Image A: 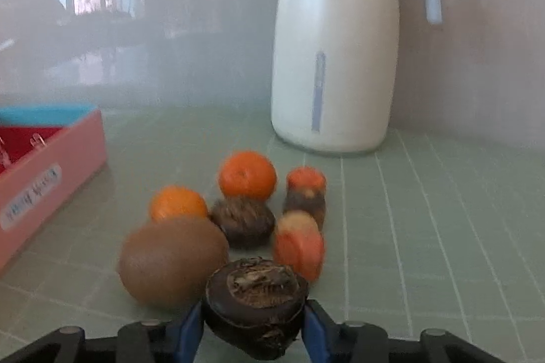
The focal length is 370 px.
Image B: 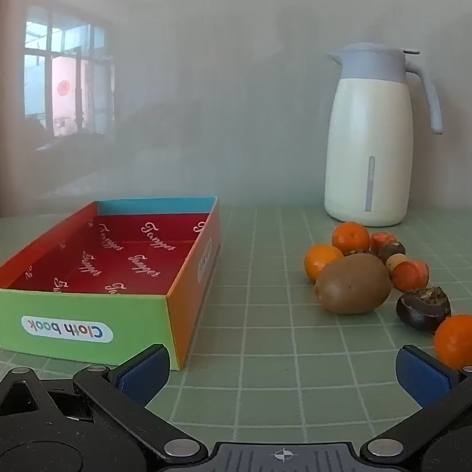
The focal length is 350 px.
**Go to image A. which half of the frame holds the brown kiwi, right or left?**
left

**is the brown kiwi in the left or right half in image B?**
right

